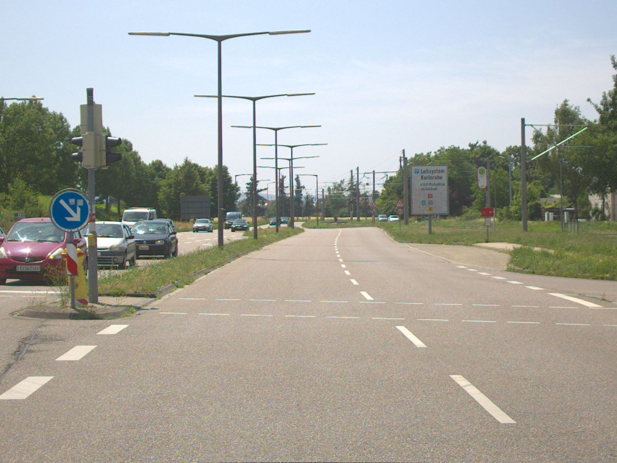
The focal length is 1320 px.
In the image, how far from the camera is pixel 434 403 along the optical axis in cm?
1080

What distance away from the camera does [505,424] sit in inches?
391

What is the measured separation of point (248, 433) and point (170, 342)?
650 centimetres

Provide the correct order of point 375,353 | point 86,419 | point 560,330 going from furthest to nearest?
point 560,330, point 375,353, point 86,419

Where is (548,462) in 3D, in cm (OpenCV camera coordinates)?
(151, 144, 833)

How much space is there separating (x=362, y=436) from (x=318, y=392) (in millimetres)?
2209

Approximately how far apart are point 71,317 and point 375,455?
1192cm

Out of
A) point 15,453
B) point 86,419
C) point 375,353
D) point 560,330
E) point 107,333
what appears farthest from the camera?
point 560,330

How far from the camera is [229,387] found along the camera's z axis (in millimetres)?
11794

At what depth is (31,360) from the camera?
1394 cm

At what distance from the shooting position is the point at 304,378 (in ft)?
40.9

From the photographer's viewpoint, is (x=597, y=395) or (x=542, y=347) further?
(x=542, y=347)

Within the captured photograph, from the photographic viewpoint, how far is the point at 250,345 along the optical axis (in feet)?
50.9

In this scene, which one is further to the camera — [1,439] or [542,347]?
[542,347]

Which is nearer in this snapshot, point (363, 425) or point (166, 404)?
point (363, 425)

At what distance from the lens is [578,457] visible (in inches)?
334

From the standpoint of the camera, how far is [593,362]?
14.1 meters

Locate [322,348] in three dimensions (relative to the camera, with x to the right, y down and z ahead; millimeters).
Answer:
(167, 1347, 15344)

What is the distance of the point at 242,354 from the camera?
48.0 ft

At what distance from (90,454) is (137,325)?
9741 mm

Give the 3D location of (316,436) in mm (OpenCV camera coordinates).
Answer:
(53, 1425, 9269)

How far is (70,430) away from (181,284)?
18731 mm

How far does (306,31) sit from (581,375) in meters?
41.7
